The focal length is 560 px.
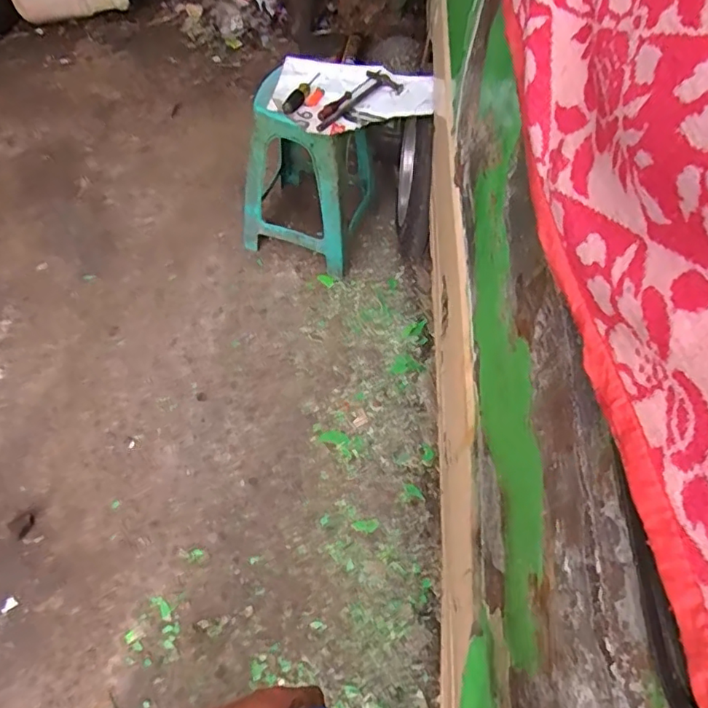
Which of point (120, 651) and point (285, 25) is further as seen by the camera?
point (285, 25)

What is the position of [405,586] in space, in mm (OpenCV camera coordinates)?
(113, 510, 1222)

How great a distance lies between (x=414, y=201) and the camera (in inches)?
57.40

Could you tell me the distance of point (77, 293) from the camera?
158.9 centimetres

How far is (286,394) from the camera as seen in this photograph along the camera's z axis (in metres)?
1.45

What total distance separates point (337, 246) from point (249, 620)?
97.0cm

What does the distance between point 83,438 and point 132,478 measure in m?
0.17

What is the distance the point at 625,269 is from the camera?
1.302 ft

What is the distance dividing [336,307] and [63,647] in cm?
101.2

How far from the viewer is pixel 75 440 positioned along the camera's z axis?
1.37m

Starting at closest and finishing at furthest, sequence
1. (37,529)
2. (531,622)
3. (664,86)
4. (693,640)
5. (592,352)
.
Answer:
(693,640) < (664,86) < (592,352) < (531,622) < (37,529)

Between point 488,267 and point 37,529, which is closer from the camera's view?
point 488,267

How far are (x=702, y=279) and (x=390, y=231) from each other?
4.632 ft

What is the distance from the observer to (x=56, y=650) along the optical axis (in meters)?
1.13

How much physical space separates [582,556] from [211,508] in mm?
1042

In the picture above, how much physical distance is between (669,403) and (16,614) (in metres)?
1.33

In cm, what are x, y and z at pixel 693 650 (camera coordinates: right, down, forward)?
(17.9, 15.6, 29.3)

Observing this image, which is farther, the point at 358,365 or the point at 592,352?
the point at 358,365

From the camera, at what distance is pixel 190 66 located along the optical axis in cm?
212.2

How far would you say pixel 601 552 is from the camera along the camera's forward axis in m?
0.40

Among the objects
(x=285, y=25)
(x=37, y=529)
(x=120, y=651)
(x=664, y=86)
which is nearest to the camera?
(x=664, y=86)

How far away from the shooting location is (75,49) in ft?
7.29

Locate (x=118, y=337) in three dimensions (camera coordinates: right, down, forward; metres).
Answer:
(-0.631, -0.044, 1.493)
